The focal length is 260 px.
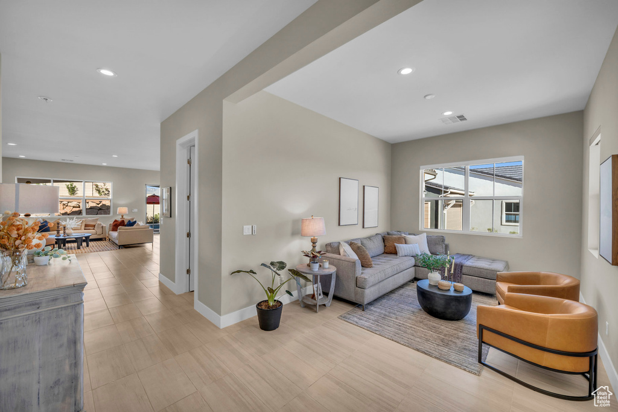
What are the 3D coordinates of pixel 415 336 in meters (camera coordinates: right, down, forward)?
(1.14, 1.40, 2.74)

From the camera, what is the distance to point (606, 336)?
7.54 ft

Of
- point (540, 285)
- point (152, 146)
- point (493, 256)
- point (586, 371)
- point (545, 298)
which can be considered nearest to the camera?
point (586, 371)

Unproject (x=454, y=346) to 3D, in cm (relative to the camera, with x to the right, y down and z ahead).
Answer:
(145, 140, 256)

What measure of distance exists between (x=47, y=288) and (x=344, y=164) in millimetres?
4017

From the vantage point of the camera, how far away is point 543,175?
164 inches

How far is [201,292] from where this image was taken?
129 inches

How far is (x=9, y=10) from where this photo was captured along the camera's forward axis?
1.84m

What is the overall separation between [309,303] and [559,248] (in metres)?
4.03

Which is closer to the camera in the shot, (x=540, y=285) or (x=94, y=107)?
(x=540, y=285)

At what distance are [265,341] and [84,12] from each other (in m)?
3.15

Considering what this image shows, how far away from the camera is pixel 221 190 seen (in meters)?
2.89

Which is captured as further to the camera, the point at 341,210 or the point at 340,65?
the point at 341,210

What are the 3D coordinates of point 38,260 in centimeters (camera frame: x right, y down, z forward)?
(-223, 45, 212)

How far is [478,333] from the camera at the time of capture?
7.73ft

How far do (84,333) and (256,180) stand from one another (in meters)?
2.54

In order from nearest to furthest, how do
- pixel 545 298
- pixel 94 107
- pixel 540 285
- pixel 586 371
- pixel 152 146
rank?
1. pixel 586 371
2. pixel 545 298
3. pixel 540 285
4. pixel 94 107
5. pixel 152 146

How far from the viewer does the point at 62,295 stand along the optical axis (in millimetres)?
1608

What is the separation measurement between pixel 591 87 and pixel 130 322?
622cm

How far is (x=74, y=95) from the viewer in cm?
331

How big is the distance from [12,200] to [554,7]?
409 centimetres

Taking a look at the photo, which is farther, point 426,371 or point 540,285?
point 540,285

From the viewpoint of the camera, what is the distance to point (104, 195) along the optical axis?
9.76m
